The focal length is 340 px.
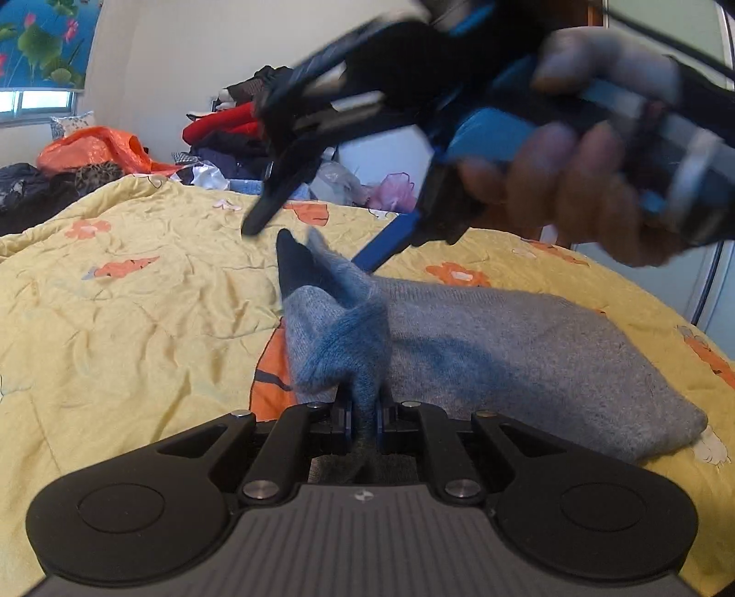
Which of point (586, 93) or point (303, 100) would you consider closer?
point (586, 93)

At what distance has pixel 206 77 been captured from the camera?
191.1 centimetres

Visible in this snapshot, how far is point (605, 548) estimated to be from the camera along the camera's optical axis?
3.5 centimetres

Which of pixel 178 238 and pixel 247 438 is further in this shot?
pixel 178 238

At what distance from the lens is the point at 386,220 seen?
0.68 metres

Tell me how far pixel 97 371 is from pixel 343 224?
0.49 metres

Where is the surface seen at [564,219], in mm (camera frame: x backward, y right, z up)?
(-109, 75, 32)

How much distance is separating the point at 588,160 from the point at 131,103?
10.051ft

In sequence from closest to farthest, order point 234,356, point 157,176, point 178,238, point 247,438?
point 247,438 < point 234,356 < point 178,238 < point 157,176

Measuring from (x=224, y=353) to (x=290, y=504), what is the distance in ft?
0.62

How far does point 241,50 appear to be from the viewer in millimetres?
1844

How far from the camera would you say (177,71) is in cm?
185.3

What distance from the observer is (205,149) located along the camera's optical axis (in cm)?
151.0

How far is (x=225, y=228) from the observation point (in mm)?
480

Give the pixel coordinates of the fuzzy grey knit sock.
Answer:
[482, 340]

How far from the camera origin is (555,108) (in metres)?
0.10

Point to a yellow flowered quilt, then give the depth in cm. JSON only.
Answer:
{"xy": [138, 312], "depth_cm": 24.3}

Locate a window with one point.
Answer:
[36,103]

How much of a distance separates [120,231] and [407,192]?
1917 mm

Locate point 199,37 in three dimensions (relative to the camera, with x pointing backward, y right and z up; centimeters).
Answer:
(-175.0, -121.5, 199.9)
